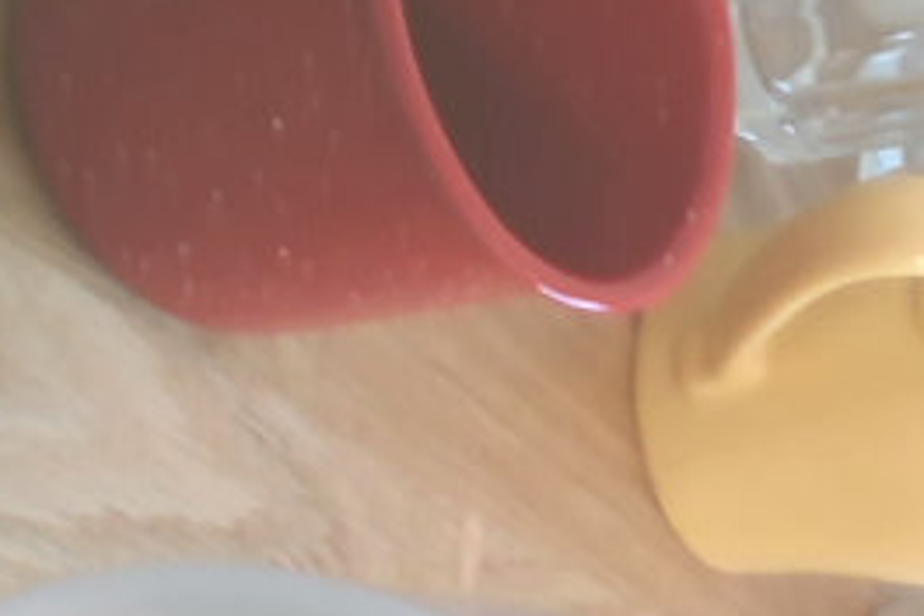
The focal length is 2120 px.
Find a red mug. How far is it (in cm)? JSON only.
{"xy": [379, 43], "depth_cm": 27.4}
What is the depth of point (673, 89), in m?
0.343
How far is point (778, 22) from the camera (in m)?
0.439
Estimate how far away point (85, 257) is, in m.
0.338
